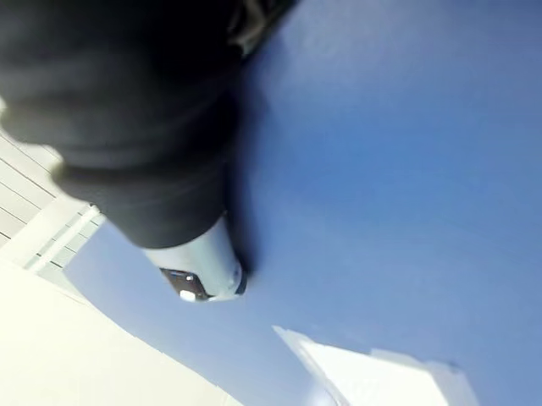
distance camera to the point at 349,302: 0.091 m.
estimated depth of the point at 228,307: 0.166 m.
Distance (the point at 228,307, the point at 349,302): 0.097 m.
the point at 360,246 camera distance: 0.072 m.
the point at 406,389 depth estimate: 0.147 m.
camera range to the point at 410,276: 0.085 m.
the point at 383,223 depth estimate: 0.064 m.
distance camera to the point at 202,243: 0.074 m.
